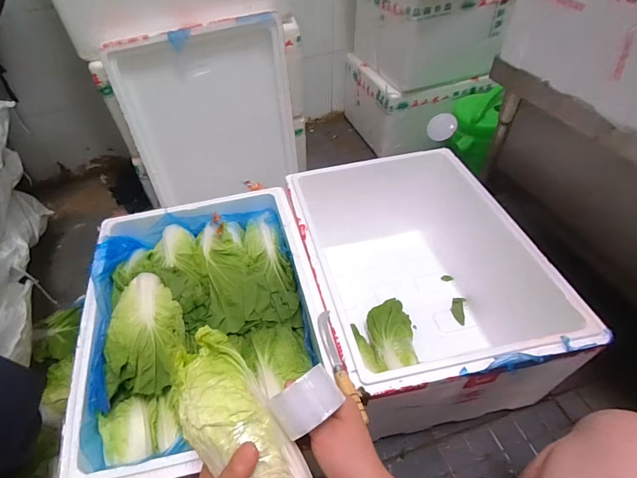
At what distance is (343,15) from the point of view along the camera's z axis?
1491 mm

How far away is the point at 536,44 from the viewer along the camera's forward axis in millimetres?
767

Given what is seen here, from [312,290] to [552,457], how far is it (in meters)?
0.426

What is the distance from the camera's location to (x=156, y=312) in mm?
670

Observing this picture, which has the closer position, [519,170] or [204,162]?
[519,170]

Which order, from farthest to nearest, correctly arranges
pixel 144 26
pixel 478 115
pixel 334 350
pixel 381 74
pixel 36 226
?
pixel 381 74
pixel 478 115
pixel 36 226
pixel 144 26
pixel 334 350

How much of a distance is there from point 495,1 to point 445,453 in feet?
4.135

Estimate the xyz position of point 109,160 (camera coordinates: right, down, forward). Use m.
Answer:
(-0.895, -0.331, 1.532)

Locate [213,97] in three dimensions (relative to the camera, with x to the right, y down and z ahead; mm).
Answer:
(-286, -375, 1001)

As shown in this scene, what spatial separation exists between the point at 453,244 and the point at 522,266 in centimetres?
25.7

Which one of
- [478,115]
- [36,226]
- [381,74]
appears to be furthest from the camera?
[381,74]

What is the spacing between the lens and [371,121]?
1.520m

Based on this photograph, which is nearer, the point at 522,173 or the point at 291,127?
the point at 522,173

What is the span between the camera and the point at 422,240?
48.58 inches

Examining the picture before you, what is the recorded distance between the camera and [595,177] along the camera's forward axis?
0.767m

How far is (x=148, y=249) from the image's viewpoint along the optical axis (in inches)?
34.19

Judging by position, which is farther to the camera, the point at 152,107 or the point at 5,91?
the point at 5,91

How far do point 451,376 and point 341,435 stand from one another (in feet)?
1.069

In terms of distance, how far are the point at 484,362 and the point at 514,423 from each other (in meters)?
0.356

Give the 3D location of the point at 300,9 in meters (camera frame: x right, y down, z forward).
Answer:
(-0.080, -0.871, 1.482)

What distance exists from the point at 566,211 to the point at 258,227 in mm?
682

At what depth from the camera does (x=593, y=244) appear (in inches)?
32.58

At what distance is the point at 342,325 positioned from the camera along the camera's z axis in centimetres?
66.0
